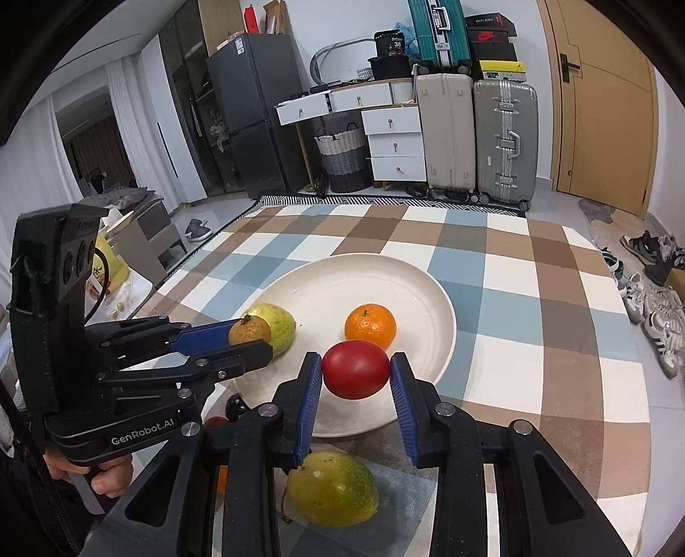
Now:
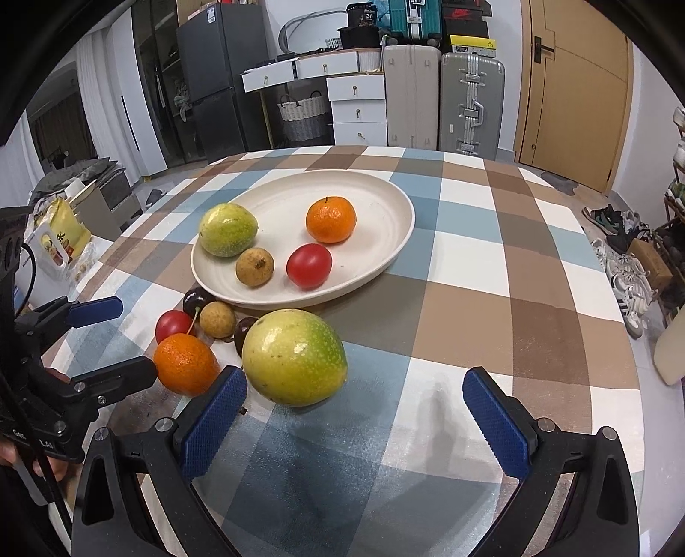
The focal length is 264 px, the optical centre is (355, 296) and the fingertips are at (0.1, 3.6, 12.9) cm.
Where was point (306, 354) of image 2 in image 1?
[342, 502]
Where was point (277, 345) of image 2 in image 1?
[318, 494]
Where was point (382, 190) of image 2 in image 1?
[422, 283]
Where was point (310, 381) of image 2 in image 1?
[346, 517]
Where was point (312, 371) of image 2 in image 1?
[347, 513]
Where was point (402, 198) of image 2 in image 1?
[443, 298]
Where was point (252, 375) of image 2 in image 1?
[297, 507]
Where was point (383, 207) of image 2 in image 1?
[424, 304]
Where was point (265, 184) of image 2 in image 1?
[302, 267]
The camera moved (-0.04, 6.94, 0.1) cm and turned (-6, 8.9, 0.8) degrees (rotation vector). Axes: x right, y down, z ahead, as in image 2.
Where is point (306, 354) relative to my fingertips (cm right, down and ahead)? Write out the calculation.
Same point in image 1: (342, 502)
Lens distortion: too large to triangulate
Depth by eye: about 11.3 cm
Right of the camera: about -2.2 cm
Down from the camera: about 2.6 cm
From the fingertips = (right, down, depth) - fingertips = (-2.2, 2.6, 11.3) - (0.1, 3.6, 12.9) = (-2.3, -1.0, -1.6) cm
Between the fingers? maybe
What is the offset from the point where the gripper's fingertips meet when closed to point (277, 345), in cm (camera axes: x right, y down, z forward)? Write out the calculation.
Same point in image 1: (318, 494)
Lens distortion: too large to triangulate
Depth by eye: about 11.1 cm
Right of the camera: about -3.4 cm
Down from the camera: about 2.2 cm
From the fingertips = (right, down, depth) - fingertips = (-3.4, 2.2, 11.1) - (0.1, 3.6, 12.9) = (-3.5, -1.4, -1.8) cm
Between the fingers? no
